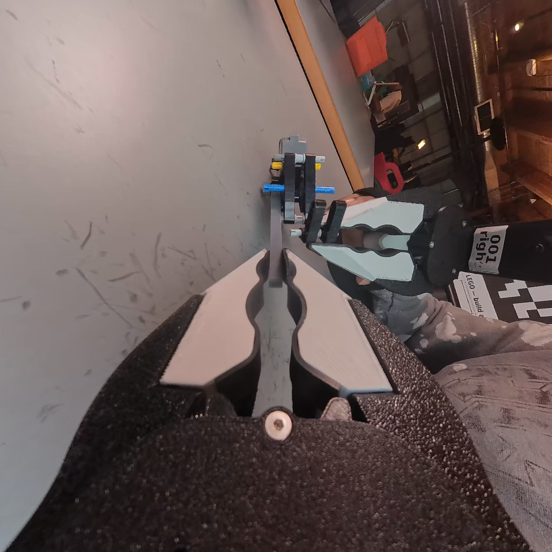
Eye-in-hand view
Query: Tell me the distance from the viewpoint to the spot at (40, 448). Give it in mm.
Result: 82 mm
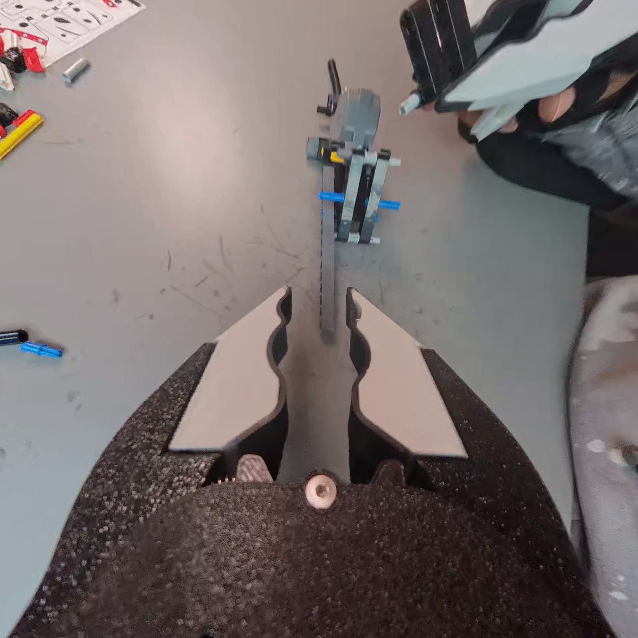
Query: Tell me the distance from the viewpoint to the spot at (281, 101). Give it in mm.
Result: 228 mm
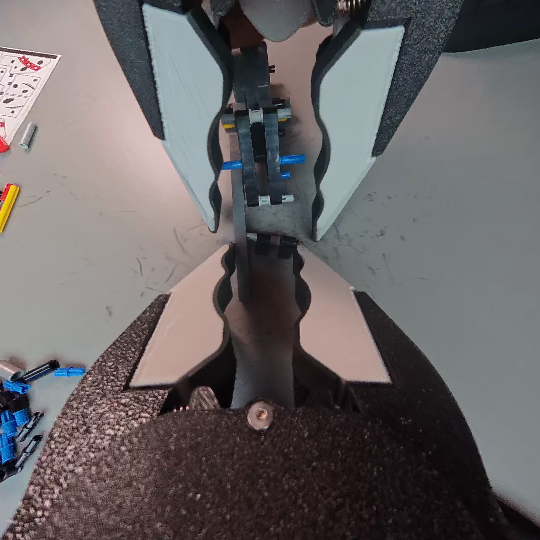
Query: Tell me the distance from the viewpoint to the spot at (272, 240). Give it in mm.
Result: 152 mm
